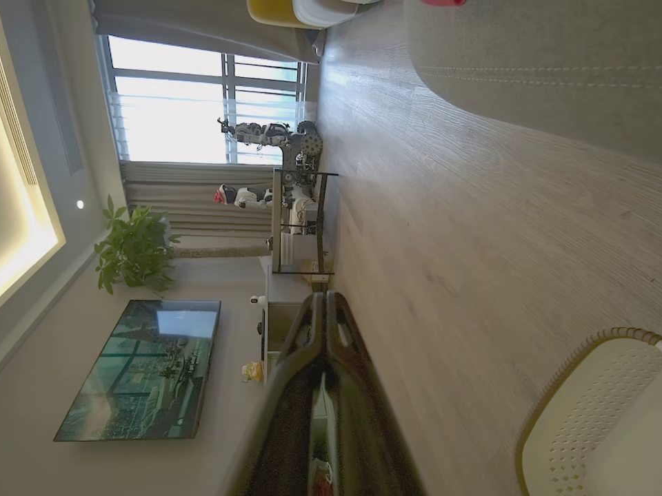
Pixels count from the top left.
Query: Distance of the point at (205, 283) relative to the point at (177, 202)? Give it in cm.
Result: 119
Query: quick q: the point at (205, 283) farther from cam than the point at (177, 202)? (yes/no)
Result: No
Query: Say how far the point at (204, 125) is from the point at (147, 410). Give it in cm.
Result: 281
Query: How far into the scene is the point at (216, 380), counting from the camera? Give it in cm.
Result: 228
